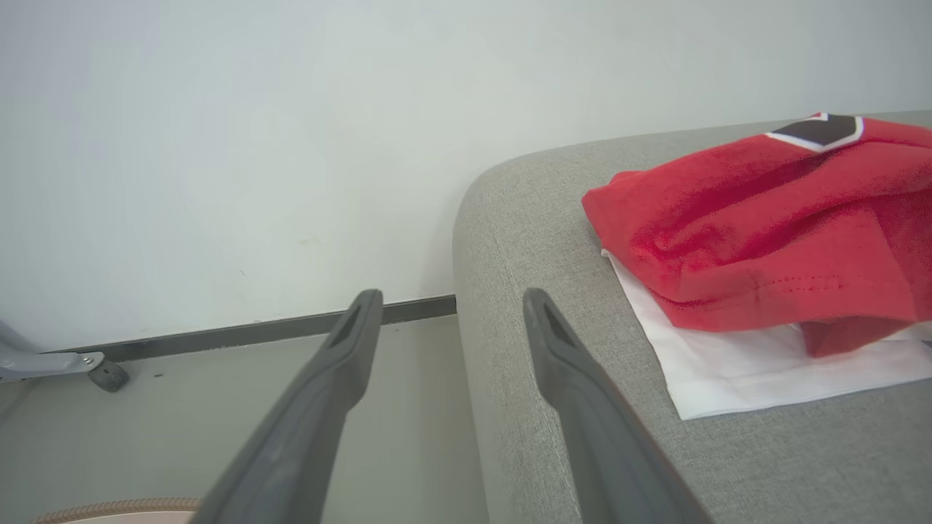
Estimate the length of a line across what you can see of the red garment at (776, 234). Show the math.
Physical span ≈ 11.6 cm
Endpoints: (748, 138), (812, 355)
Span in the image = √((812 − 748)² + (355 − 138)²) = 226 px
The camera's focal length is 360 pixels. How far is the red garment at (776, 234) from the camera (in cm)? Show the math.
Distance = focal length × physical span ÷ span in the image = 360 × 11.6 ÷ 226 = 18.5 cm
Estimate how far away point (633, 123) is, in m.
0.50
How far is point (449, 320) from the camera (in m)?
0.71
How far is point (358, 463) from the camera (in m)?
0.52
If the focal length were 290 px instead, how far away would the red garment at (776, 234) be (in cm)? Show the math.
Distance = focal length × physical span ÷ span in the image = 290 × 11.6 ÷ 226 = 14.9 cm
